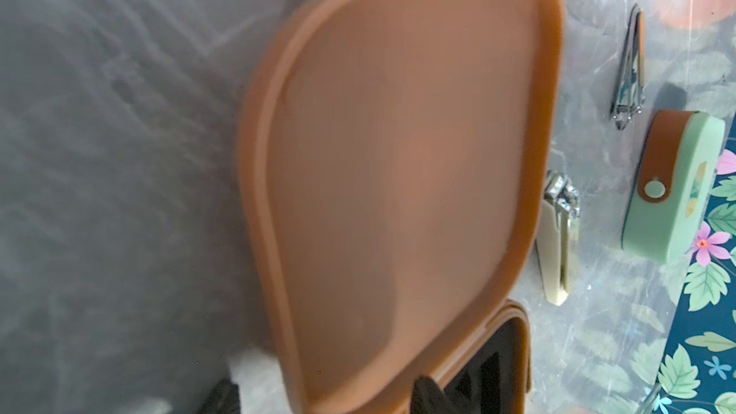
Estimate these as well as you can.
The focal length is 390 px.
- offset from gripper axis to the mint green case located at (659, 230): right by 23.9 cm, then down by 7.3 cm
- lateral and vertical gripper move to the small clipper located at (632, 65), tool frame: right by 16.9 cm, then up by 4.1 cm
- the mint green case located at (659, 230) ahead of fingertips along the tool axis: 17.4 cm
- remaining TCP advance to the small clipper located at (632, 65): 15.9 cm
